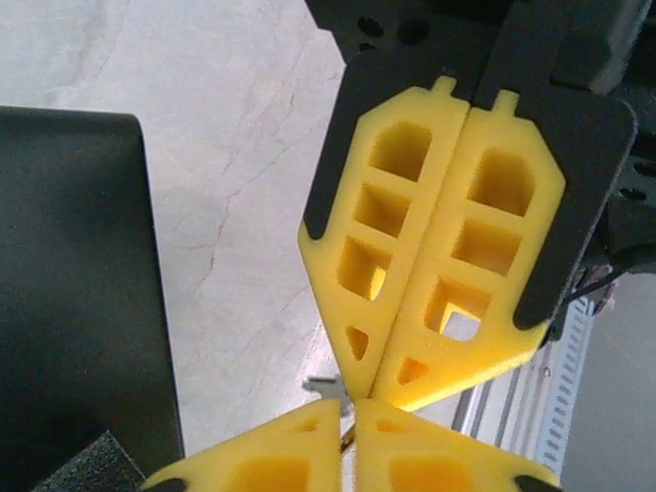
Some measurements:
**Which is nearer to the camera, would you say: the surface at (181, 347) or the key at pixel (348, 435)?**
The key at pixel (348, 435)

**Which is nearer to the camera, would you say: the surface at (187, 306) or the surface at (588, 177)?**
The surface at (588, 177)

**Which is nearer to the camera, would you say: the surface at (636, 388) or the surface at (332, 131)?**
The surface at (332, 131)

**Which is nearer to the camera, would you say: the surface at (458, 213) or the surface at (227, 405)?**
The surface at (458, 213)

